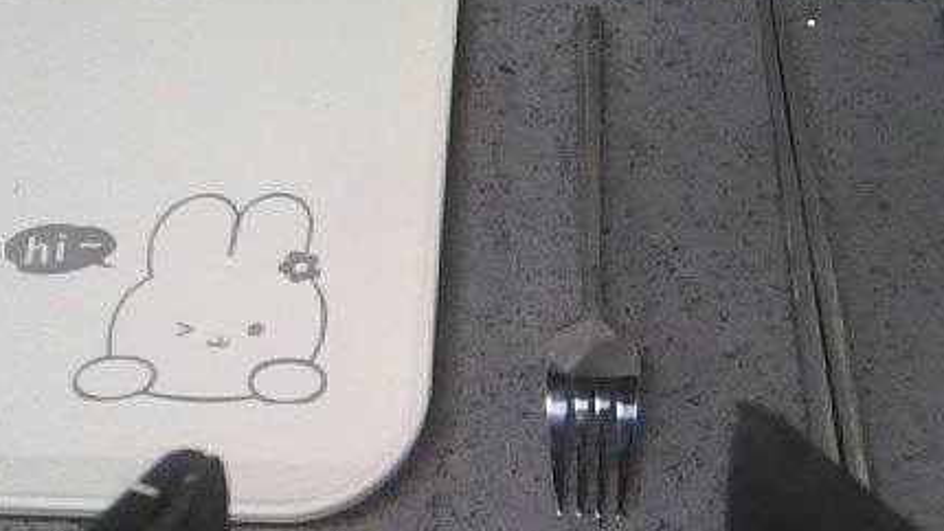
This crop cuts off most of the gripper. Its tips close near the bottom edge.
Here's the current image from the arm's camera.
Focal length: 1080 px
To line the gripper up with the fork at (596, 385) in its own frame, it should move 0.030m to the right and 0.066m down.
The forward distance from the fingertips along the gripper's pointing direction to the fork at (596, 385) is 0.149m.
